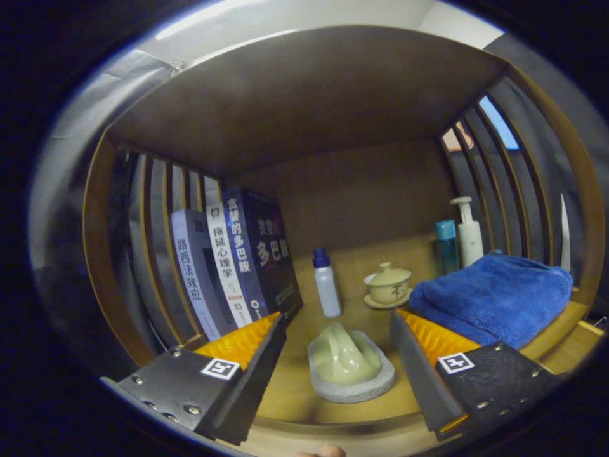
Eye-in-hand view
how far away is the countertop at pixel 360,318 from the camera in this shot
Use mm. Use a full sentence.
Measured from the camera, the countertop at pixel 360,318 is 297 millimetres away.
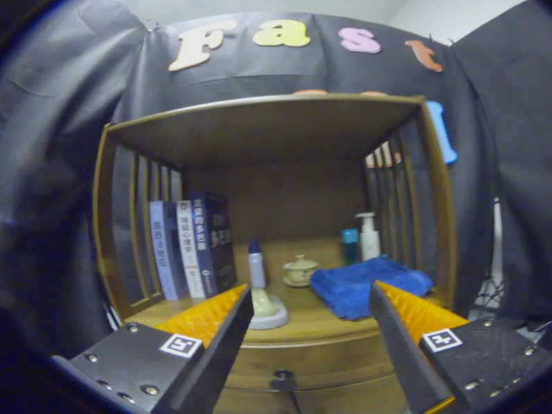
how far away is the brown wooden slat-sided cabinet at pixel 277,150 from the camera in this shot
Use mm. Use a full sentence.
Measured from the camera, the brown wooden slat-sided cabinet at pixel 277,150 is 539 millimetres away.
